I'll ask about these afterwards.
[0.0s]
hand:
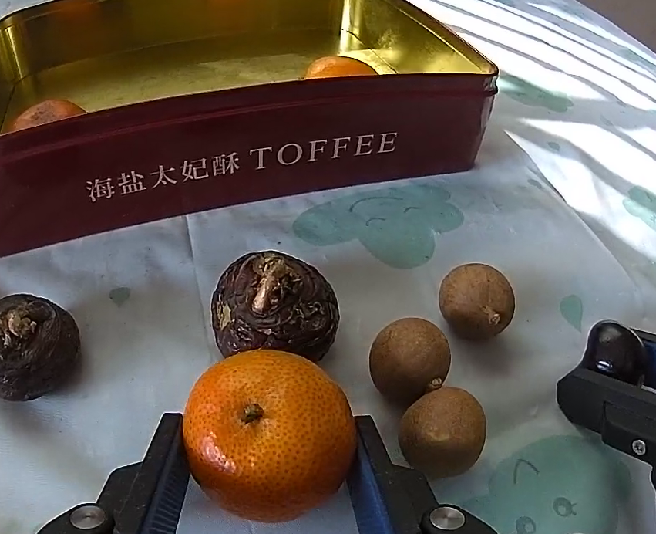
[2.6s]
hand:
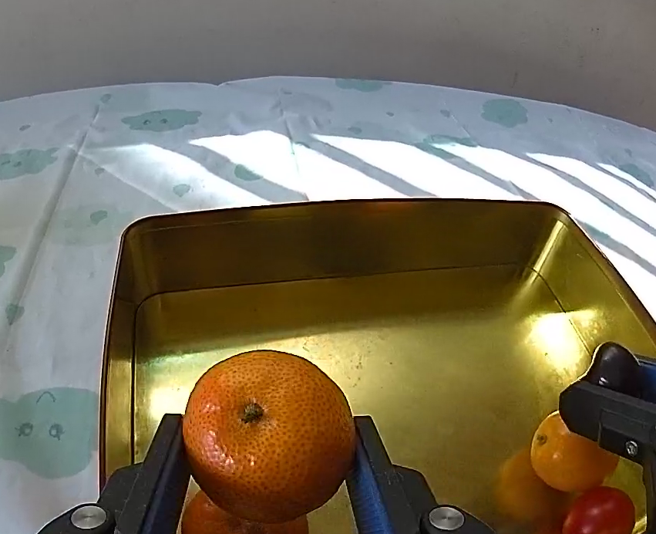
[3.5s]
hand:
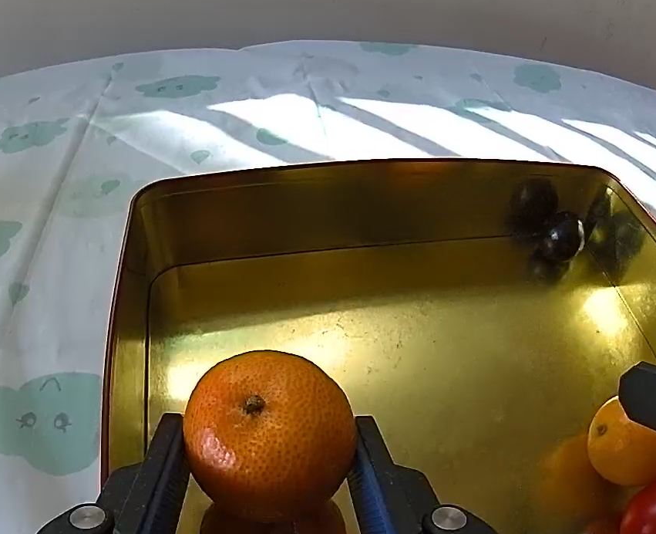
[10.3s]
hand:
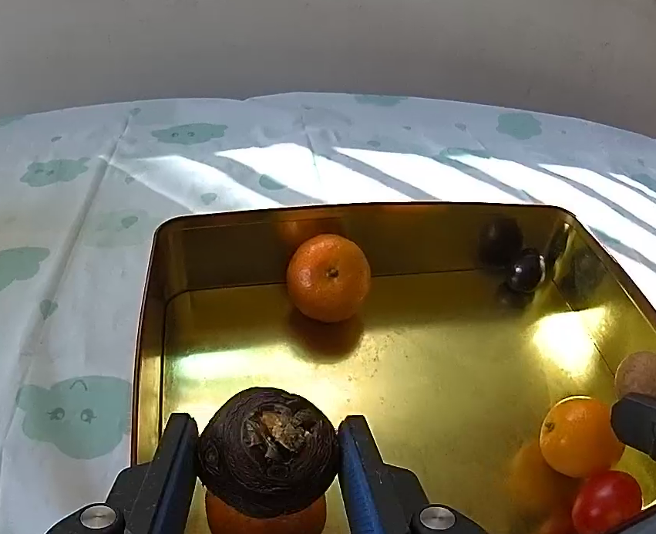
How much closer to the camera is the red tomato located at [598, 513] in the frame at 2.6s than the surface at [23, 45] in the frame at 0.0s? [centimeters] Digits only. 9.1
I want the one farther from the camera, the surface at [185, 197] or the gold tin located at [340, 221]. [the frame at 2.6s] surface at [185, 197]
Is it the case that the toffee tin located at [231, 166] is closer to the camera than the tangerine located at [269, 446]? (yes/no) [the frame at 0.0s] no
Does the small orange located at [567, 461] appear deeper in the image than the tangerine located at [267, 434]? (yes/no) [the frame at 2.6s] yes
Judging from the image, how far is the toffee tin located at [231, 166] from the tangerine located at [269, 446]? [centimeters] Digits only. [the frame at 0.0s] 11.0
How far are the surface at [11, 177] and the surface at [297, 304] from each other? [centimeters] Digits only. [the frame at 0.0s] 10.8
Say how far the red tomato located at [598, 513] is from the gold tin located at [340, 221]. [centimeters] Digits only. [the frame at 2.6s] 17.3
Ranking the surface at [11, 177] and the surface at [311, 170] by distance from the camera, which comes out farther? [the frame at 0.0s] surface at [311, 170]
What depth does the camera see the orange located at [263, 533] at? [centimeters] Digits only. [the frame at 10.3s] 12.9
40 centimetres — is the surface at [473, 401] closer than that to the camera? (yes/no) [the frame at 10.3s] yes
